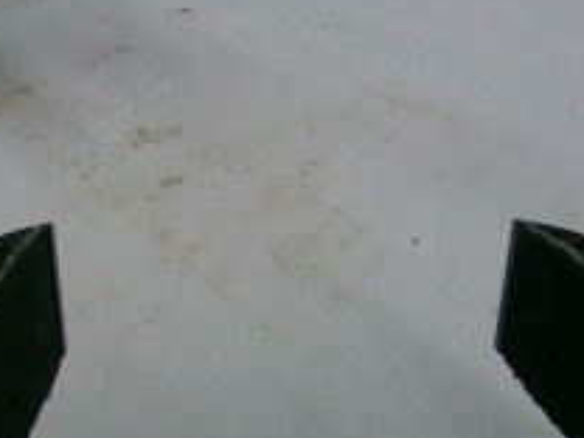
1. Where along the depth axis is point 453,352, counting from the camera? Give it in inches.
6.4 inches
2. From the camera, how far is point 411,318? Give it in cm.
17.0 centimeters
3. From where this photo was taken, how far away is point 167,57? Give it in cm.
27.8 centimeters
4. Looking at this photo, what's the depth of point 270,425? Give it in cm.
14.3 centimeters
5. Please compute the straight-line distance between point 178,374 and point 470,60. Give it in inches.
7.9 inches
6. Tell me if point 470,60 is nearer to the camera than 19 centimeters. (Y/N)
N
